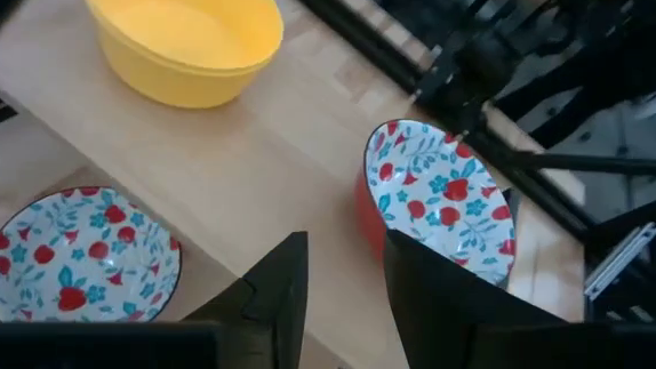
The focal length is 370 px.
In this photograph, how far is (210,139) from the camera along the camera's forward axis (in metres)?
0.240

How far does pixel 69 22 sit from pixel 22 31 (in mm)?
27

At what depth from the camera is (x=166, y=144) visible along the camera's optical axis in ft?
0.731

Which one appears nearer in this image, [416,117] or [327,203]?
[327,203]

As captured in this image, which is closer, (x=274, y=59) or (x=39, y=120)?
(x=39, y=120)

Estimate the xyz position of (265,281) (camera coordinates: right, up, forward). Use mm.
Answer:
(-12, -19, 72)

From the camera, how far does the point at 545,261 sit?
60.1 cm

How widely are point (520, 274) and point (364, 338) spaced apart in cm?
42.8

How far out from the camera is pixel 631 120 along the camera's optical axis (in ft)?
11.473

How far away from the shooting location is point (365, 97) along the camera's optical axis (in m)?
0.598

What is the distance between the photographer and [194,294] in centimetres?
32.7

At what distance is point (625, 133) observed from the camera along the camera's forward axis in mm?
3299

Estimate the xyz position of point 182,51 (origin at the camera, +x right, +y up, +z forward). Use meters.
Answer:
(-0.097, 0.088, 0.243)

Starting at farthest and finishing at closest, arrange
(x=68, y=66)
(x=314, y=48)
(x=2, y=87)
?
(x=314, y=48)
(x=68, y=66)
(x=2, y=87)

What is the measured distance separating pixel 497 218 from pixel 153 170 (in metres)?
0.226

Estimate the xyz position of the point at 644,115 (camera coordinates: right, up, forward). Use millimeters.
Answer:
(3014, 655, 3604)

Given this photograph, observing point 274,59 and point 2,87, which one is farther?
point 274,59

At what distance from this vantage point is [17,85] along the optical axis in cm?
19.9

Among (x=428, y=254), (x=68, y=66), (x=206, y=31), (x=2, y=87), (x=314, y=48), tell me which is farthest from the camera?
(x=314, y=48)

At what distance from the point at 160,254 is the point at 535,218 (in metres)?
0.609

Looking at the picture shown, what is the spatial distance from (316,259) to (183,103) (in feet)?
0.423

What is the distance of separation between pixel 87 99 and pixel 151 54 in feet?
0.197

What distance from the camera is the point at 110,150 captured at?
8.06 inches
